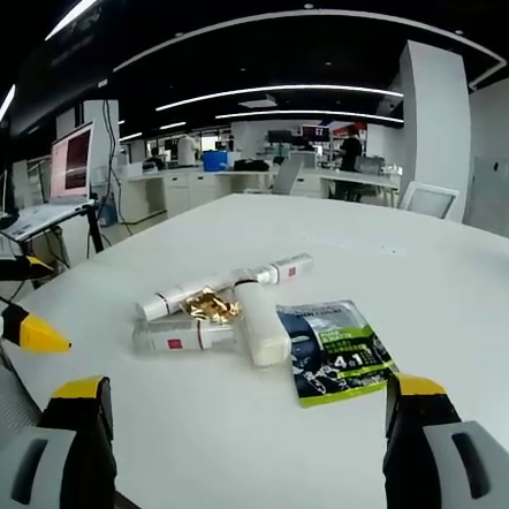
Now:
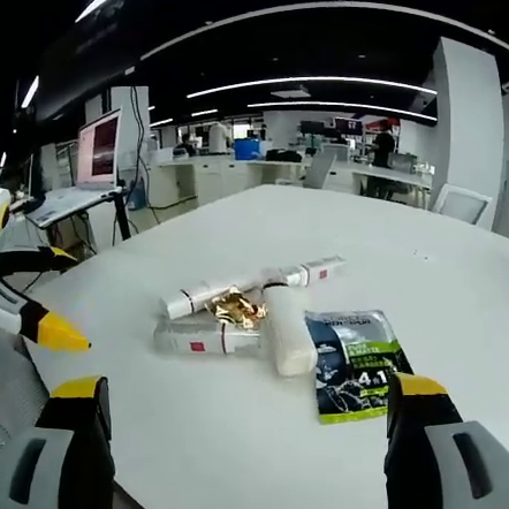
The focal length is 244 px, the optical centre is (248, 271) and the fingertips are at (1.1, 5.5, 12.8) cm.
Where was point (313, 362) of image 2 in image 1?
[288, 350]
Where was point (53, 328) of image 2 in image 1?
[34, 330]
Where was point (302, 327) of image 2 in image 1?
[274, 320]
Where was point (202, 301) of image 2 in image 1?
[176, 302]
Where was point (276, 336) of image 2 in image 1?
[250, 330]
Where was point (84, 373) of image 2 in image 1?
[82, 375]
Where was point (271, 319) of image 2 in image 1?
[244, 315]
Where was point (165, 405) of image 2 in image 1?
[147, 402]
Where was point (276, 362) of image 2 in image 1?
[252, 353]
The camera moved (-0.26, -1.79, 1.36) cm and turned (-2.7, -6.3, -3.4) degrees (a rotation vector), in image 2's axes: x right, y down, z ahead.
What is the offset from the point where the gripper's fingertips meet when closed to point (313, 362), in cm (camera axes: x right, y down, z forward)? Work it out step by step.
Match in image 1: (288, 350)
Lens distortion: too large to triangulate
Estimated depth ≈ 22.4 cm
Right of the camera ≈ 6.5 cm
Down from the camera ≈ 9.0 cm
From the fingertips = (right, down, depth) - fingertips = (6.5, 9.0, 22.4) - (1.1, 5.5, 12.8) = (5.4, 3.5, 9.6) cm
Would closing now pinch that exact spot? no
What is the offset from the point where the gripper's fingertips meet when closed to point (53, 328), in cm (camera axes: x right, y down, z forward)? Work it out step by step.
Match in image 1: (34, 330)
Lens distortion: too large to triangulate
Estimated depth ≈ 15.0 cm
Right of the camera ≈ -16.1 cm
Down from the camera ≈ 4.8 cm
From the fingertips = (right, down, depth) - fingertips = (-16.1, 4.8, 15.0) - (1.1, 5.5, 12.8) = (-17.2, -0.7, 2.2) cm
Would closing now pinch that exact spot? no
